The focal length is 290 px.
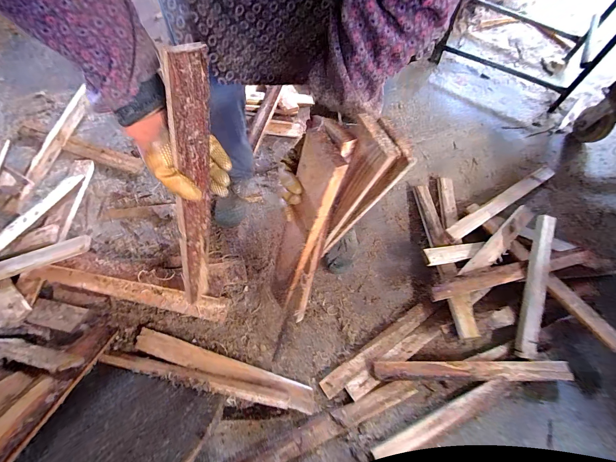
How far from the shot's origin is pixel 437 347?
2.613 feet

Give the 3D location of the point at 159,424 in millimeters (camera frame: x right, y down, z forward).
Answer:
(-282, 368, 541)

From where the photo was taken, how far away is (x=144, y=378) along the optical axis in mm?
685

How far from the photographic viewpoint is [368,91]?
35.2cm

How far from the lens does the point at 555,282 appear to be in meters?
0.839

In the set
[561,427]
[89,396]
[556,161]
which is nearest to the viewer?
[89,396]

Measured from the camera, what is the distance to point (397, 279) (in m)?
0.866

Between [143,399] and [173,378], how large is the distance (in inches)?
3.34

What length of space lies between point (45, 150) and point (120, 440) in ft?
3.100

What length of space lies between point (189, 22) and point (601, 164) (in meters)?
1.593

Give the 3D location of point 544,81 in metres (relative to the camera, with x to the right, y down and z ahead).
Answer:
(1.043, -0.659, 1.257)

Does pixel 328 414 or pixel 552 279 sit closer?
pixel 328 414

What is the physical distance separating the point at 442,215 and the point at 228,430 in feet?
2.817

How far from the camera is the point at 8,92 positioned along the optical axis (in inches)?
44.54

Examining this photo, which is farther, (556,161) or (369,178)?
(556,161)

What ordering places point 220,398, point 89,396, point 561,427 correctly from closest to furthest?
1. point 89,396
2. point 220,398
3. point 561,427

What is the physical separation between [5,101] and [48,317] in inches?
38.22

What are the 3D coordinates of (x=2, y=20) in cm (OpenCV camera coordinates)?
(-137.7, -94.7, 128.6)

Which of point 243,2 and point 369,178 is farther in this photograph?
point 243,2

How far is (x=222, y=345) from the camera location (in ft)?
2.561

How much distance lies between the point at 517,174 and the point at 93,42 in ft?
4.060

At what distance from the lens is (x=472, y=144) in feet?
3.534

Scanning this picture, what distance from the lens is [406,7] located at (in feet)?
0.886
